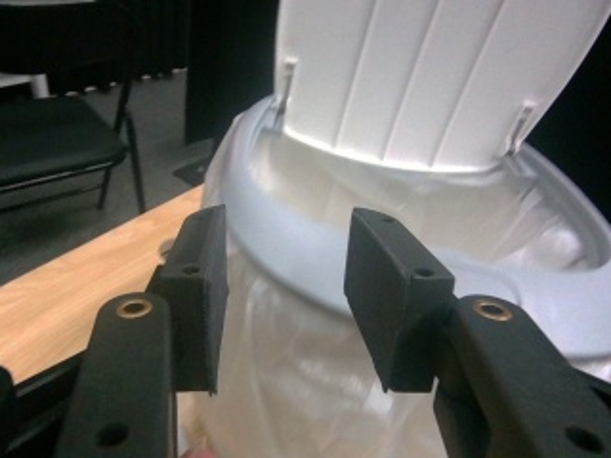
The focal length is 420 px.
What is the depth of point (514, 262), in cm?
22.3
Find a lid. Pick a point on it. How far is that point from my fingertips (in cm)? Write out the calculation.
Where the fingertips would meet: pixel (285, 257), depth ≈ 11.4 cm
Lid: pixel (421, 83), depth ≈ 24.4 cm
Forward = object depth − fingertip depth = 24.4 − 11.4 = 13.0 cm
Right of the fingertips ≈ 9.1 cm
Down from the fingertips ≈ -9.4 cm
Straight-line distance = √(forward² + right² + down²) = √(13.0² + 9.1² + (-9.4)²) = 18.4 cm
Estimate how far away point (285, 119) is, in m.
0.261
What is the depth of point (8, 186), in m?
0.892
